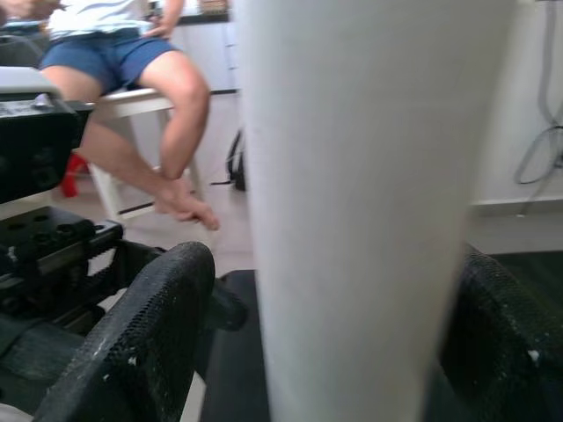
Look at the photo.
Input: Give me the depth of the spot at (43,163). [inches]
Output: Around 5.6 in.
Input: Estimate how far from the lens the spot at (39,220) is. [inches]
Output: About 6.0 in from the camera.
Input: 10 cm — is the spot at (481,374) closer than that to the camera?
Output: yes
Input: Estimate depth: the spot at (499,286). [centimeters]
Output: Close to 6.8 cm.
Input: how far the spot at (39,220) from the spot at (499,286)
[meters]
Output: Estimated: 0.172 m.
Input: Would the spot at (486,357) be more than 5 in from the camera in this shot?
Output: no
